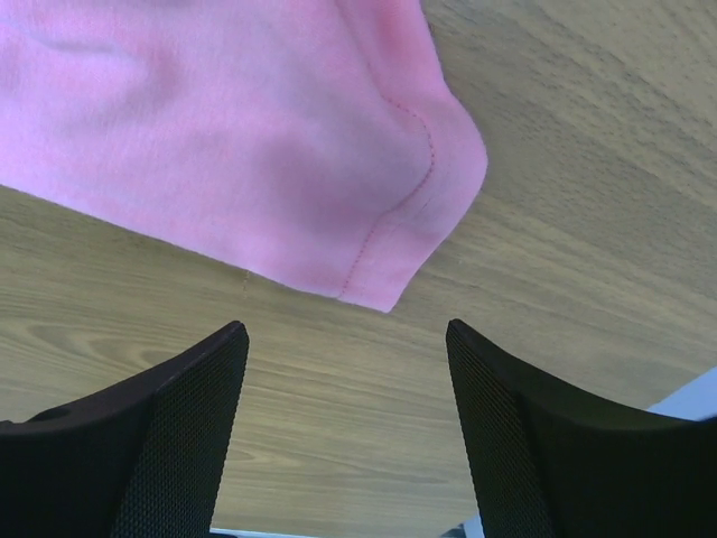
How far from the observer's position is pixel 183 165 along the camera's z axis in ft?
0.429

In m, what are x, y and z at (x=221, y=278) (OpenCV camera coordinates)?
(-0.051, 0.002, 0.162)

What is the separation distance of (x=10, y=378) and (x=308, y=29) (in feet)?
0.626

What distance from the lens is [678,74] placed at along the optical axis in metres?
0.126

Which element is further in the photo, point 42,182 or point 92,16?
point 42,182

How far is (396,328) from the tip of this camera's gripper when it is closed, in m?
0.045

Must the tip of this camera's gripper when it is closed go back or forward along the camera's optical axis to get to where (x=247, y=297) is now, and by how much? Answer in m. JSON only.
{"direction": "forward", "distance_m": 0.020}

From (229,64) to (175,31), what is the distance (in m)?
0.014

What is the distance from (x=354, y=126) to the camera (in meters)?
0.128

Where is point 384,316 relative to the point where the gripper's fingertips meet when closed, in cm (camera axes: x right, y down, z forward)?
(1.5, -0.1, 3.5)

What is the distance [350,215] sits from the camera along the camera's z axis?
0.148m

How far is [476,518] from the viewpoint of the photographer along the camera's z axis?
35.7 centimetres

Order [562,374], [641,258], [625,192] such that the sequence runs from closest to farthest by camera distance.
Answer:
[625,192] < [641,258] < [562,374]

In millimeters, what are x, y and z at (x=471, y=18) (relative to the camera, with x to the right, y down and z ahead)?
(28, -64, 111)

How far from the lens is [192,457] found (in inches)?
4.03

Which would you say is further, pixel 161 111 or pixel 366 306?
pixel 366 306

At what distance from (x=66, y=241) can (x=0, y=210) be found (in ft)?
0.063

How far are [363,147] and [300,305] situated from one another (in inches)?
2.77

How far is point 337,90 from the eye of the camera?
120 mm

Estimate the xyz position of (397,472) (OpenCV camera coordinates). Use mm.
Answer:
(23, 129, 285)

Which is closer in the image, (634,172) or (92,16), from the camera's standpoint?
(92,16)

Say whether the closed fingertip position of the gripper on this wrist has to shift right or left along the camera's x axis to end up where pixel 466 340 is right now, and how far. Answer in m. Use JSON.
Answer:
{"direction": "right", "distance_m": 0.035}

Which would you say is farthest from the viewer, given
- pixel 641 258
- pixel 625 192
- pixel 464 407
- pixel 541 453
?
pixel 641 258

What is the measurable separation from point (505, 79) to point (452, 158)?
0.027 m

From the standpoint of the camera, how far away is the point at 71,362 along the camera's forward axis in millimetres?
185

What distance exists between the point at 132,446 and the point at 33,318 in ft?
0.407

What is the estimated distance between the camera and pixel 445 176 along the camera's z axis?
0.141 metres
